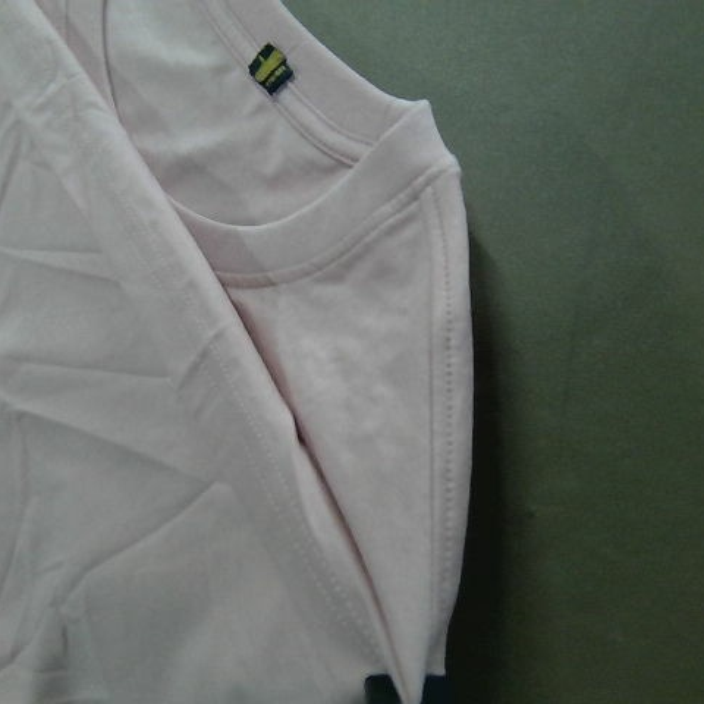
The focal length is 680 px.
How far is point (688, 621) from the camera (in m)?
0.184
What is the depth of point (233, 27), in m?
0.239
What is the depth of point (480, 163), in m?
0.210
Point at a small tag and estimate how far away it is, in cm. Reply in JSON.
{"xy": [269, 69], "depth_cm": 23.3}
